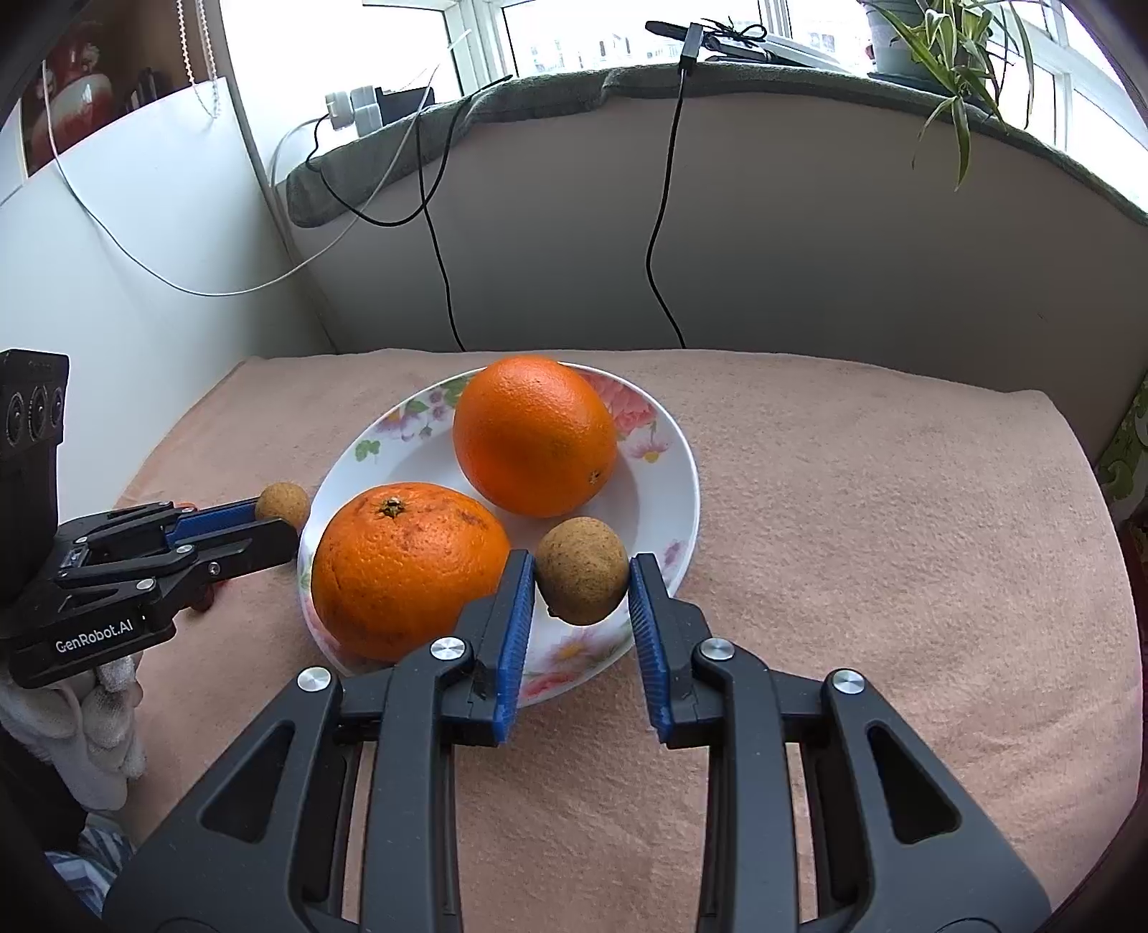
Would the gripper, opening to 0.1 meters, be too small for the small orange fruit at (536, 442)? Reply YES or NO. NO
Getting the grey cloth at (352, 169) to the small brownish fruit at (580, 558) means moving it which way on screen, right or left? right
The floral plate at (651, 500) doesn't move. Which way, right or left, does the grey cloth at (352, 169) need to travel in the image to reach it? right
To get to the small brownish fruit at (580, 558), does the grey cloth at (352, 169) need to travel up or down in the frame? down
